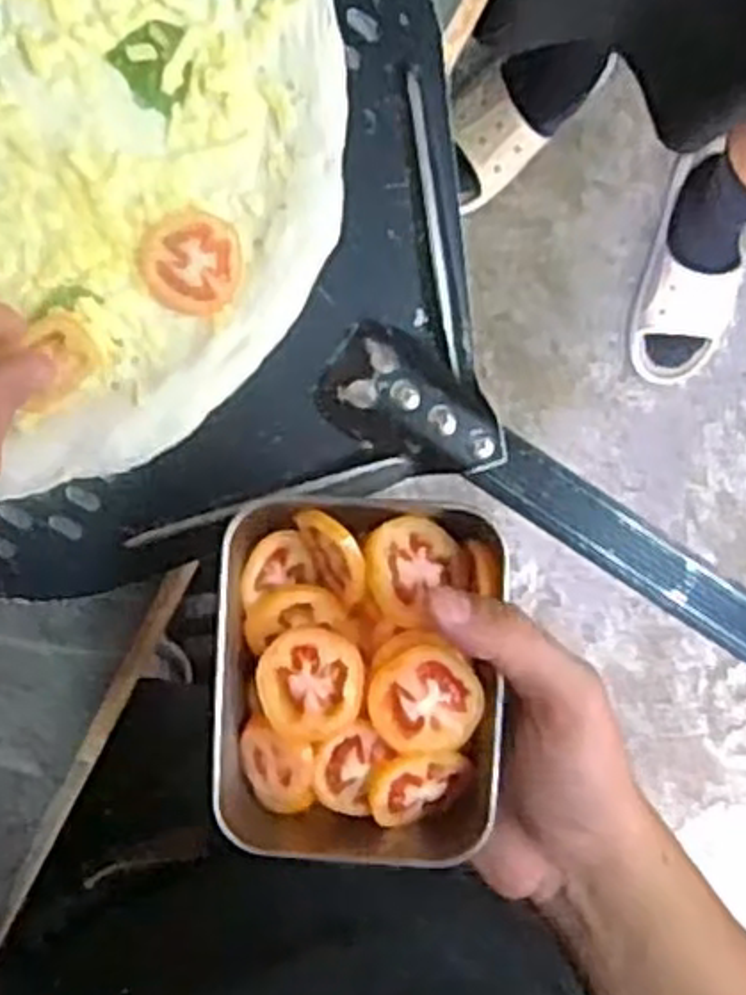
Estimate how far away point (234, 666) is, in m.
0.406
